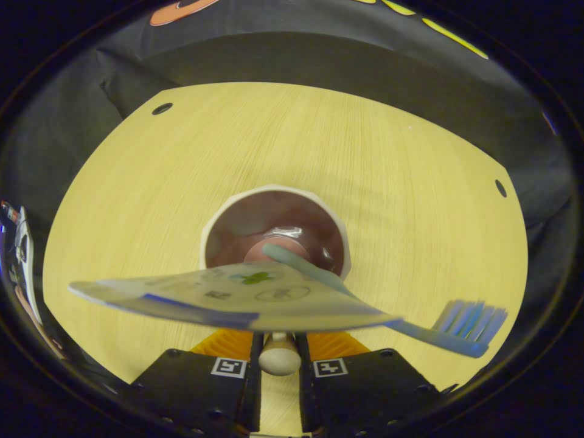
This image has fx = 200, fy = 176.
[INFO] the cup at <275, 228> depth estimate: 16 centimetres.
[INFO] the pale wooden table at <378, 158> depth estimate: 25 centimetres.
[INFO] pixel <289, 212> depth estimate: 14 centimetres.
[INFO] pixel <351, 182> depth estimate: 23 centimetres.
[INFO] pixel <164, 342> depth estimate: 14 centimetres.
